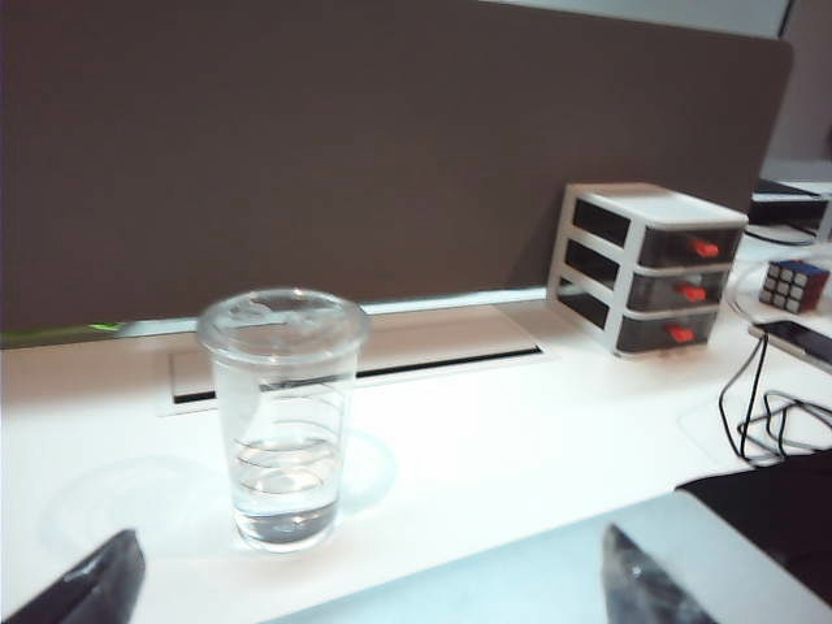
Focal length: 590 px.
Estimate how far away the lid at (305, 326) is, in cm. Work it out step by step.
True span ≈ 9.2 cm
Edges: (198, 326), (368, 326)
Span in pixels = 368 − 198 = 170 px
Depth = focal length × true span ÷ span in pixels = 590 × 9.2 ÷ 170 = 31.9 cm
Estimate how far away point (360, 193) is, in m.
0.61
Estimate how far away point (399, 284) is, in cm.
68.0
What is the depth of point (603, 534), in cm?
37.0
